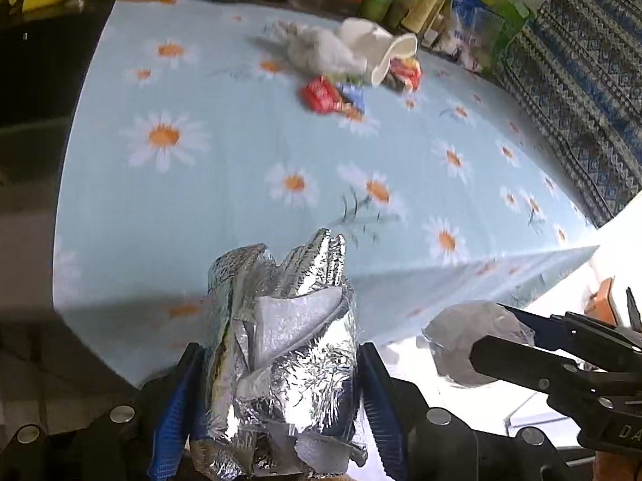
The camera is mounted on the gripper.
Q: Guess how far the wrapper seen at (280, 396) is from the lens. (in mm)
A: 84 millimetres
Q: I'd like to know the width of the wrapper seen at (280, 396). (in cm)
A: 4.5 centimetres
